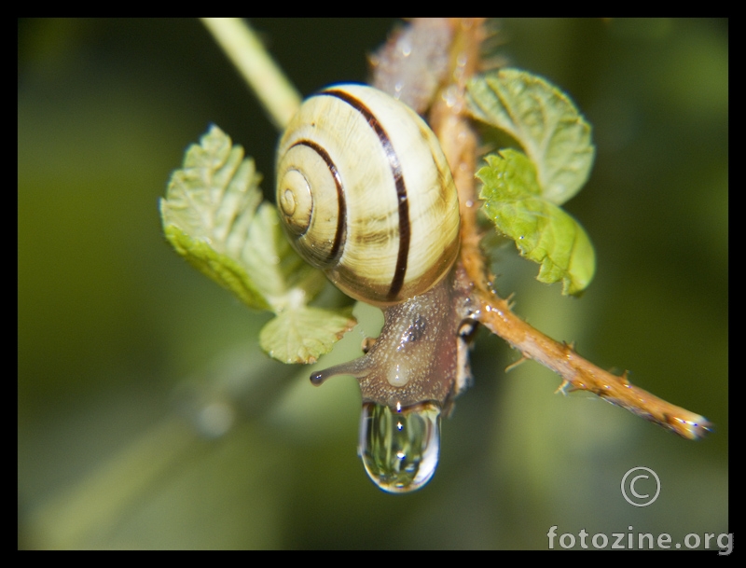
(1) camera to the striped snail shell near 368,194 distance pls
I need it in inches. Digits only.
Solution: 2.9
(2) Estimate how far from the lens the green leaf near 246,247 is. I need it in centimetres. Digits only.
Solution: 7.8
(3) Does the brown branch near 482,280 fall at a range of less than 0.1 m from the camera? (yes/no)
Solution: yes
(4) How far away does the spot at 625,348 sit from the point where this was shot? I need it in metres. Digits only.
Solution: 0.106
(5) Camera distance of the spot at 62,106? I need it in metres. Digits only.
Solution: 0.117
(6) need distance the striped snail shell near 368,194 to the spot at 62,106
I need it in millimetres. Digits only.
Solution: 62
